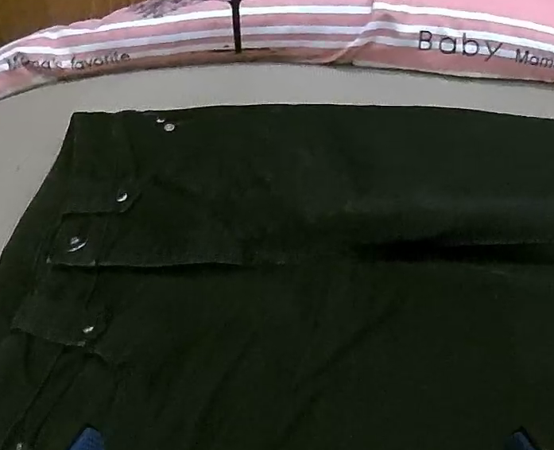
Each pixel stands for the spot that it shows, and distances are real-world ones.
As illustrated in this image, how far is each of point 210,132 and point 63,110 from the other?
0.631 feet

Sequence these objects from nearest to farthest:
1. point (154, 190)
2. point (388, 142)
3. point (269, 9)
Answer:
point (154, 190), point (388, 142), point (269, 9)

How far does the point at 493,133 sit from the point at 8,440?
1.478 feet

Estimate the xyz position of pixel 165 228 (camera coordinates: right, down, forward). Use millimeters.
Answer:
(-75, 2, 323)

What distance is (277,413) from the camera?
0.232 metres

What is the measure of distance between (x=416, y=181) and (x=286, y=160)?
0.101 meters

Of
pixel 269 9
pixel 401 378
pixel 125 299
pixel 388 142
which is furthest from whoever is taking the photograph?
pixel 269 9

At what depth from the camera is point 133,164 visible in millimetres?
374

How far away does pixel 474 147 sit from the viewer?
40.3 cm

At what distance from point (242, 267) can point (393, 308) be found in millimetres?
95

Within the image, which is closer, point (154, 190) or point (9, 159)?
point (154, 190)

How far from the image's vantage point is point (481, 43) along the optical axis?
0.477 meters

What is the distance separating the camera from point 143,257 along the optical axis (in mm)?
305

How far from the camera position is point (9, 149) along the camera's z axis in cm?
44.0

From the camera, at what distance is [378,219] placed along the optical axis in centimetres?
32.3

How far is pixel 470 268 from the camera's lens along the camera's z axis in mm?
299

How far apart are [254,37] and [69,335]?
367 mm

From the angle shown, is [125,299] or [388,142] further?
[388,142]

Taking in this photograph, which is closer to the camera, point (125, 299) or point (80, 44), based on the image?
point (125, 299)

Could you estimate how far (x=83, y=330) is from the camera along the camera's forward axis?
0.873 ft

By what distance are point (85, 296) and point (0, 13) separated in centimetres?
62.5

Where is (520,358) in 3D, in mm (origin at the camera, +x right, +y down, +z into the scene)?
(141, 74, 250)

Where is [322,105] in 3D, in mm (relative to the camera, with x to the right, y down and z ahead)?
(42, -113, 450)
